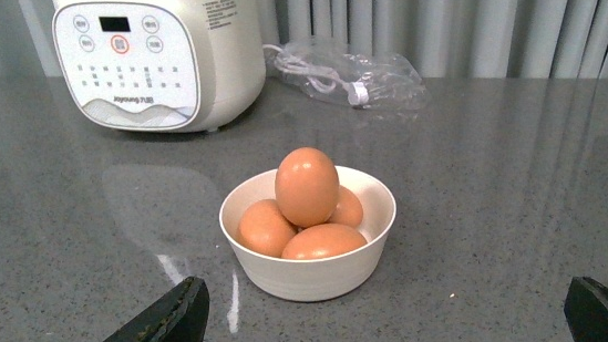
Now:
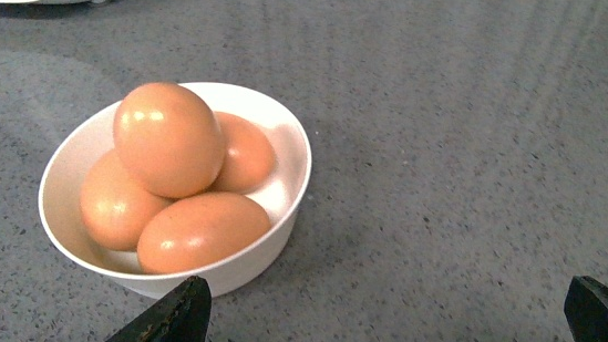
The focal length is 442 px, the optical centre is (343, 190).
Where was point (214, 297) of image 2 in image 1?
[326, 299]
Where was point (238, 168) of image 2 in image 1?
[341, 216]
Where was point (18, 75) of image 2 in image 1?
[162, 175]
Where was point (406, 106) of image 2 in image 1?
[449, 189]
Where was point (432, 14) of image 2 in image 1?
[458, 133]
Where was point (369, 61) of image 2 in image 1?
[416, 162]
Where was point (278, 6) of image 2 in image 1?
[342, 131]
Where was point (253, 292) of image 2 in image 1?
[355, 298]
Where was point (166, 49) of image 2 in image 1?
[265, 158]
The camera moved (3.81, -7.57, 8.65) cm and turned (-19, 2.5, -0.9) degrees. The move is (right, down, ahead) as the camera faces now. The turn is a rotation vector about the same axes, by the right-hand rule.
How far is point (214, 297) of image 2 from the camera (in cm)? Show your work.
In image 1: (326, 299)
Lens distortion: small
Without the rotation = (326, 299) rotated by (19, -2.5, 0.9) degrees = (307, 150)
Disparity in y = 150 − 297 = -147 px
Pixels from centre = 150 − 190 = -40 px
Depth = (focal length × move down − pixels from centre × move ahead) ÷ disparity = (442 × (-7.57) − (-40) × 8.65) ÷ (-147) = (-3345.94 − (-346)) ÷ (-147) = -2999.94 ÷ (-147) = 20.4 cm
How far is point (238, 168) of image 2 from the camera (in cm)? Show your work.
In image 1: (341, 216)
Lens distortion: small
Without the rotation = (341, 216) rotated by (19, -2.5, 0.9) degrees = (322, 66)
Disparity in y = 66 − 168 = -102 px
Pixels from centre = 66 − 190 = -124 px
Depth = (focal length × move down − pixels from centre × move ahead) ÷ disparity = (442 × (-7.57) − (-124) × 8.65) ÷ (-102) = (-3345.94 − (-1072.6)) ÷ (-102) = -2273.34 ÷ (-102) = 22.3 cm
